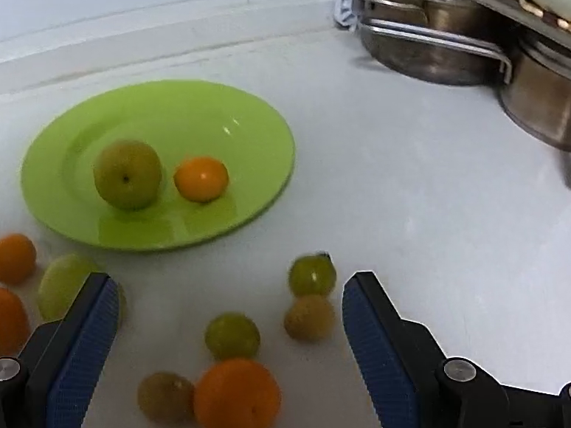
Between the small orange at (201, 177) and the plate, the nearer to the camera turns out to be the small orange.
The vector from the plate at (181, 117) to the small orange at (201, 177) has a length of 12.2 cm.
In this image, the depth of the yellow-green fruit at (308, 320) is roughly 22.8 cm.
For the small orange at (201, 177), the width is 3.8 cm.
